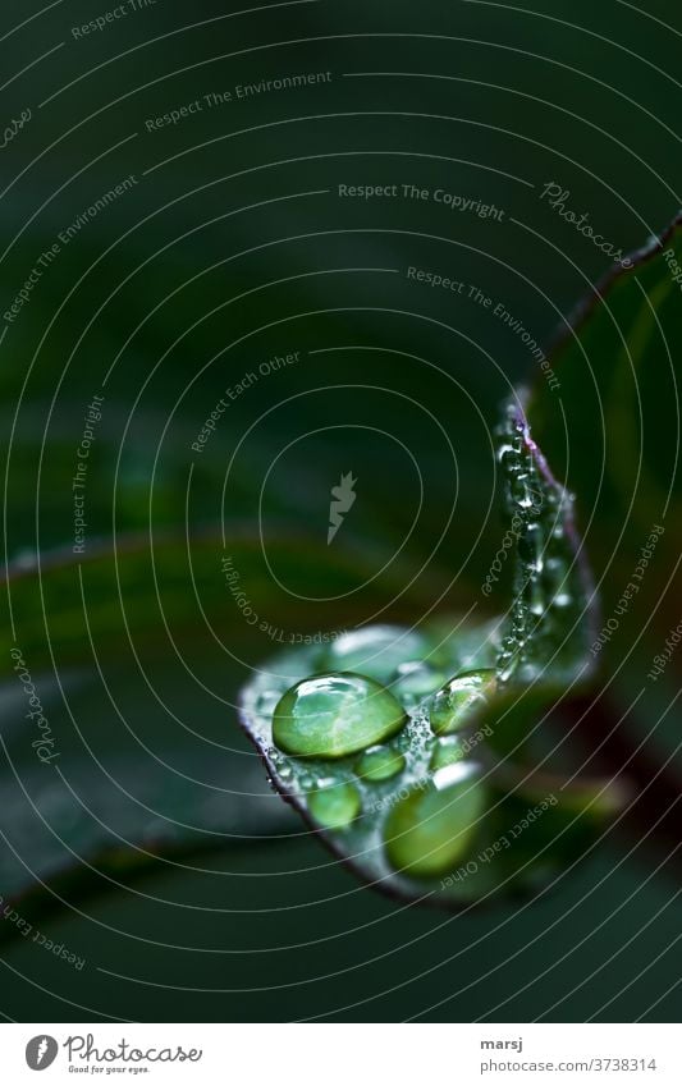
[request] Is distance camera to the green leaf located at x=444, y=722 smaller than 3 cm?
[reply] No
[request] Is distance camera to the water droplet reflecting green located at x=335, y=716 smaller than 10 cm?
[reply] Yes
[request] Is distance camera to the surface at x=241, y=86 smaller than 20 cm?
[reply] Yes
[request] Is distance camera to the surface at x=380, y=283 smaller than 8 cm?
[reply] No
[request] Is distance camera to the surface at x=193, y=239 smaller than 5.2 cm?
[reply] No
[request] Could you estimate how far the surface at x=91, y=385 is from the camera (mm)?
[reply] Approx. 97 mm
